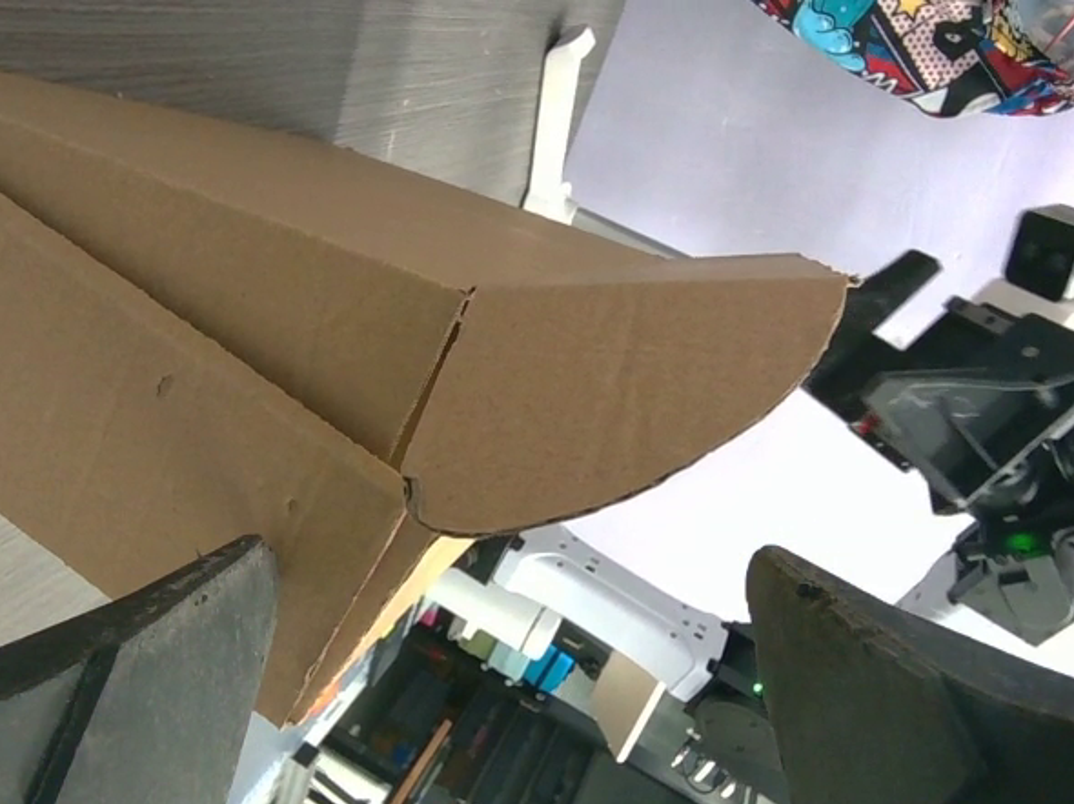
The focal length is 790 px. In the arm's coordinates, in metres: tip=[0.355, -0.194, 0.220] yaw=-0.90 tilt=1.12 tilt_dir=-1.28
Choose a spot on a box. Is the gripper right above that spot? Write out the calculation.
Box: at (113, 346)
Going straight down, the gripper lands: left of the picture
Error right in the picture ≈ -0.004 m
Error up in the picture ≈ 0.012 m
Picture right, in the arm's axes = (cos(yaw), sin(yaw)) = (cos(-0.90), sin(-0.90)) = (0.622, -0.783)
Picture up, in the arm's axes = (-sin(yaw), cos(yaw)) = (0.783, 0.622)
Move = error right × picture right + error up × picture up = -0.004 × (0.622, -0.783) + 0.012 × (0.783, 0.622) = (0.007, 0.011) m
New position = tip + move = (0.355, -0.194) + (0.007, 0.011) = (0.362, -0.183) m
Distance to move = √(0.007² + 0.011²) = 0.013 m
Lined up (within 0.02 m)? 0.013 < 0.02, so yes
